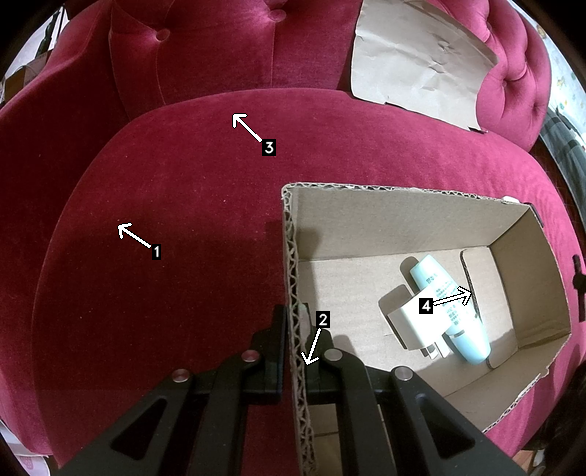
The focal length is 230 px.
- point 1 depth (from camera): 15.4 cm
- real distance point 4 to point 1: 29.9 cm
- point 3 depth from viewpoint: 22.8 cm
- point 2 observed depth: 6.6 cm
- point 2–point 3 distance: 26.8 cm
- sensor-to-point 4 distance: 13.5 cm
